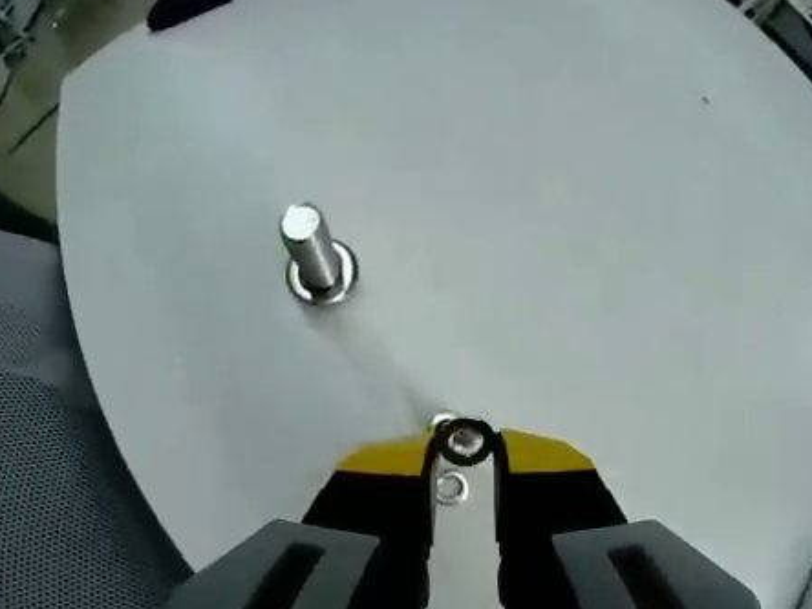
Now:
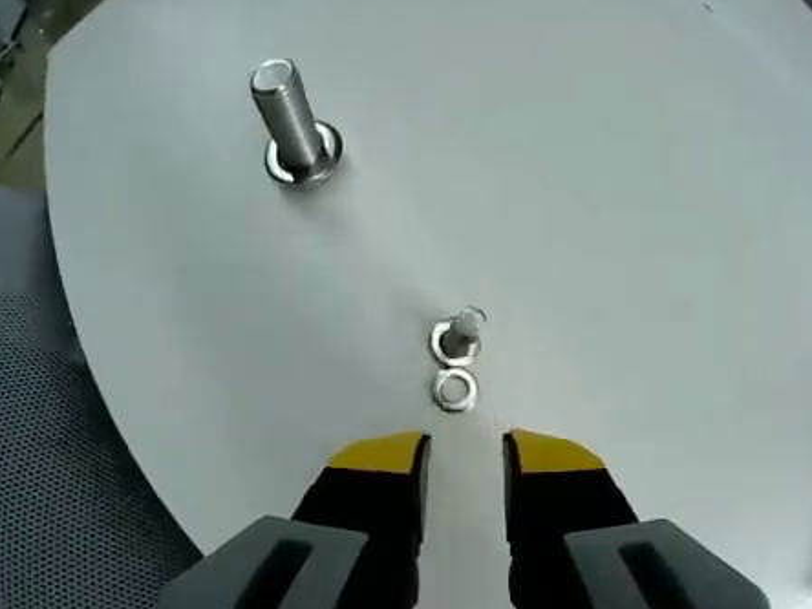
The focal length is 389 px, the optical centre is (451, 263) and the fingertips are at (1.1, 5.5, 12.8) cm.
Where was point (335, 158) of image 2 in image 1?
[352, 281]
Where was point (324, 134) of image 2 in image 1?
[342, 256]
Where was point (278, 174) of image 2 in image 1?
[298, 291]
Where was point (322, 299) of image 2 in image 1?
[338, 404]
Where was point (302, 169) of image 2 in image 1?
[321, 289]
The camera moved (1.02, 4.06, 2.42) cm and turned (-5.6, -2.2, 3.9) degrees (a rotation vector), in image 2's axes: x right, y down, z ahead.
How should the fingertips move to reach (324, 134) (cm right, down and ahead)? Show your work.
In image 1: (342, 256)
Lens distortion: too large to triangulate
Depth ≈ 16.5 cm
Right of the camera ≈ -5.8 cm
Down from the camera ≈ -5.9 cm
From the fingertips = (right, down, depth) - fingertips = (-5.8, -5.9, 16.5) - (1.1, 5.5, 12.8) = (-6.9, -11.4, 3.7) cm
Between the fingers? no
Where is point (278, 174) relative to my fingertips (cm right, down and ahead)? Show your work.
In image 1: (298, 291)
Lens distortion: too large to triangulate
Depth ≈ 15.9 cm
Right of the camera ≈ -7.7 cm
Down from the camera ≈ -4.0 cm
From the fingertips = (right, down, depth) - fingertips = (-7.7, -4.0, 15.9) - (1.1, 5.5, 12.8) = (-8.8, -9.5, 3.1) cm
Between the fingers? no
